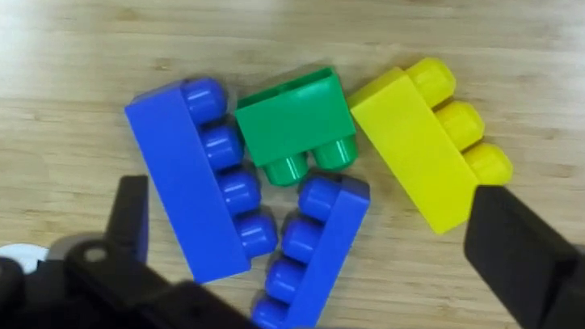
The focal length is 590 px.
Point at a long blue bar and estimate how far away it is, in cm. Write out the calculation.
Position in the image: (190, 183)
Edges: (167, 85), (241, 272)
Size in pixels = √((241 - 167)² + (272 - 85)²) = 201 px
Physical size ≈ 12.4 cm
Depth = focal length · physical size / size in pixels = 590 · 12.4 / 201 = 36.4 cm
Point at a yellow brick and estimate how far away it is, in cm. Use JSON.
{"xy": [420, 149], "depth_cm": 34.0}
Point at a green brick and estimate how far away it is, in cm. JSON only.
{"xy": [298, 119], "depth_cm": 34.4}
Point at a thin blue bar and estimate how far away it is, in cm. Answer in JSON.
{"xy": [327, 256], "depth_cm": 36.0}
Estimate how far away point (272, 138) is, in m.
0.349
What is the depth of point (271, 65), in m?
0.375
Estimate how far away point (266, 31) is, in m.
0.370
